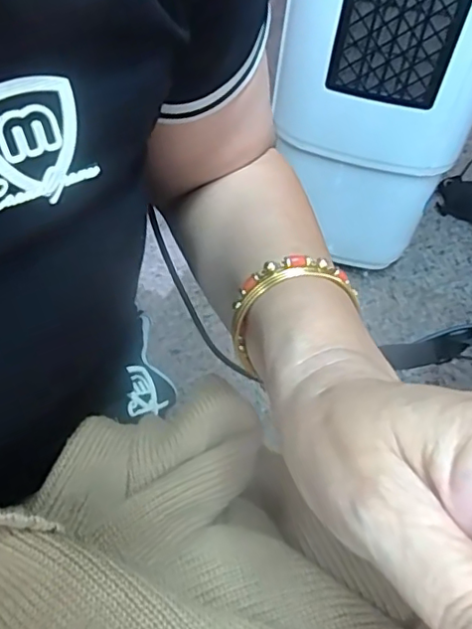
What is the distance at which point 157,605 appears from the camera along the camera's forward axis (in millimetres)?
191

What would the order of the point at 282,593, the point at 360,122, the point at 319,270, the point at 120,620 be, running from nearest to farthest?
1. the point at 120,620
2. the point at 282,593
3. the point at 319,270
4. the point at 360,122

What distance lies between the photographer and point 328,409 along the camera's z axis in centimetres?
17.3

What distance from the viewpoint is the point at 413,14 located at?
2.711 feet

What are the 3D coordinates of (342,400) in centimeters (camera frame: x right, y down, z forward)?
(3.2, 2.5, 17.4)

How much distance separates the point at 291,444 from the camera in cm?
18.2

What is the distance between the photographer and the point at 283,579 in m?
0.219

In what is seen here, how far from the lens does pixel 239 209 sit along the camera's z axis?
0.289 meters

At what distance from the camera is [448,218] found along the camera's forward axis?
57.59 inches

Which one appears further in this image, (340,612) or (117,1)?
(340,612)

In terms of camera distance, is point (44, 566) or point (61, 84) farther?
point (44, 566)

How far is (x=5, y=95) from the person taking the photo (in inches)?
6.09

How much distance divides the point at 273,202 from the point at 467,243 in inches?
49.72

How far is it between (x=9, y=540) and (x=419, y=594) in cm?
14.4

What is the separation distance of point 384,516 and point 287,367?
0.073 meters

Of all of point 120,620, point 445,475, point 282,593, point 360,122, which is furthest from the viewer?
point 360,122

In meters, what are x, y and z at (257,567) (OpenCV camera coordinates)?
(0.008, 0.095, 0.224)

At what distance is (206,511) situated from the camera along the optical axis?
25.9cm

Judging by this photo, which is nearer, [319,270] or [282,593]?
[282,593]

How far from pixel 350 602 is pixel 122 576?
0.081m

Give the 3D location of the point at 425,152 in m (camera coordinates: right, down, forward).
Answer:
(0.340, -0.295, 1.016)

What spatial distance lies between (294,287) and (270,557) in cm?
10.7

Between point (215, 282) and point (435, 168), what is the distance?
34.46 inches
